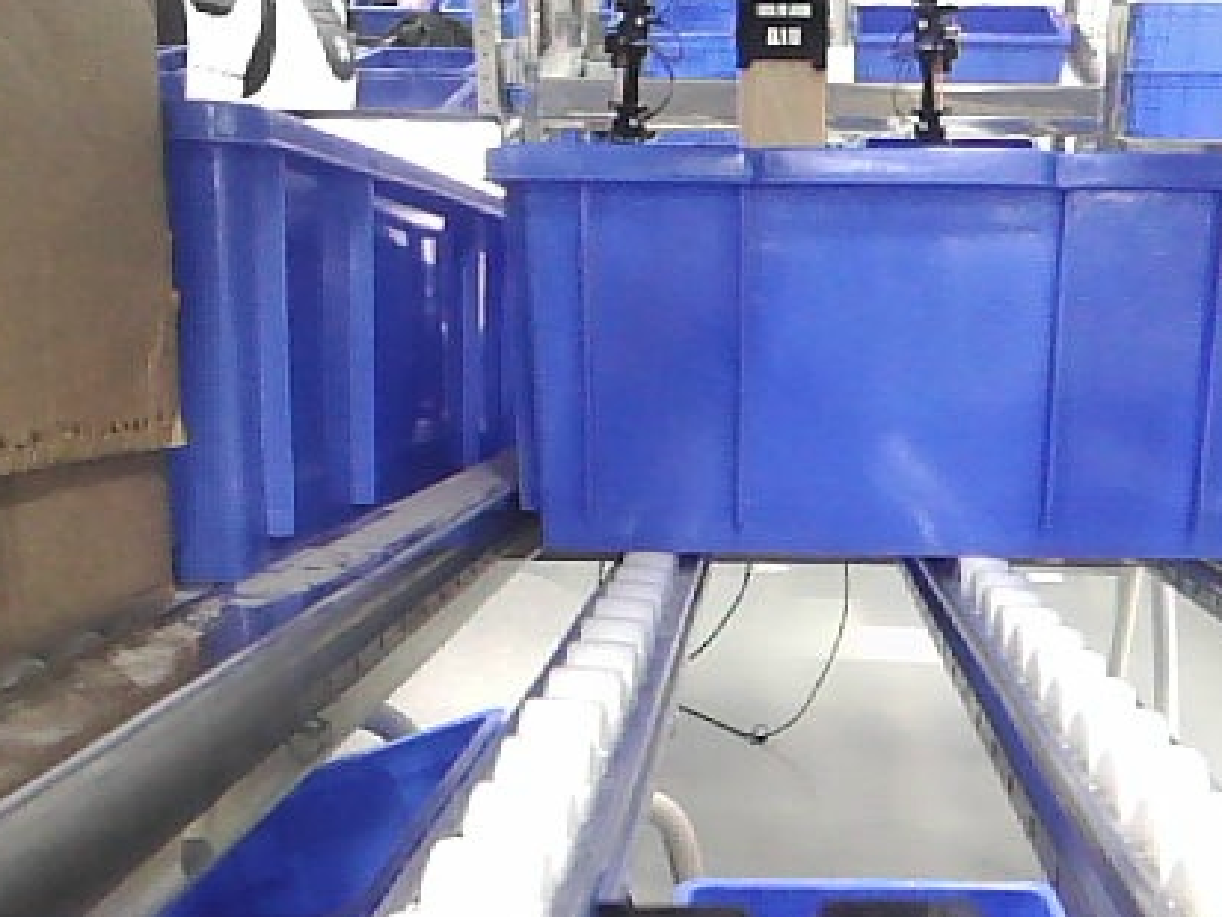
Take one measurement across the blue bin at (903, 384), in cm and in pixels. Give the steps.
Actual span ≈ 17.3 cm
Edges: (902, 554), (906, 150)
Apparent span = sqrt((906 - 902)^2 + (554 - 150)^2) = 404 px
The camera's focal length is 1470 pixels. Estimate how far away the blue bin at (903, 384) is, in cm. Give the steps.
Distance = focal length * actual span / apparent span = 1470 * 17.3 / 404 = 62.9 cm
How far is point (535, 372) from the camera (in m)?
0.652
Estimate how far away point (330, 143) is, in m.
0.562
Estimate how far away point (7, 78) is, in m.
0.390
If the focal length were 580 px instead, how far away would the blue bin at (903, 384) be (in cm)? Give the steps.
Distance = focal length * actual span / apparent span = 580 * 17.3 / 404 = 24.8 cm
